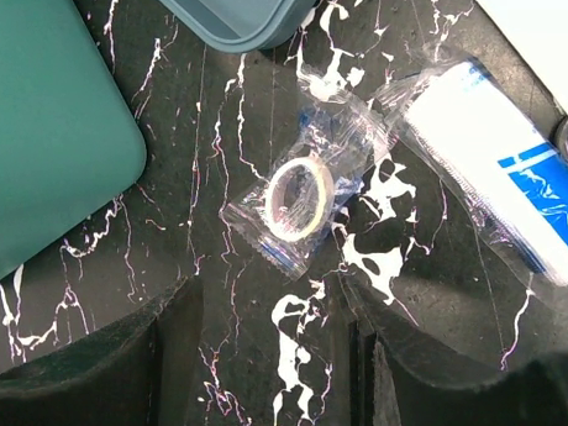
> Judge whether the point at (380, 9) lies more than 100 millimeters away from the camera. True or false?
true
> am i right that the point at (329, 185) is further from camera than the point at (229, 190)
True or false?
false
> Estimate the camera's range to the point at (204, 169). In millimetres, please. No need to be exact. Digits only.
243
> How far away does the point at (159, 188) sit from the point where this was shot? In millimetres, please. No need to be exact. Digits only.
256
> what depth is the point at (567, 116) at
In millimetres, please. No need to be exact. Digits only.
170
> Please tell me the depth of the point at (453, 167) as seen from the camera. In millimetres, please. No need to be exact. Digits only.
168
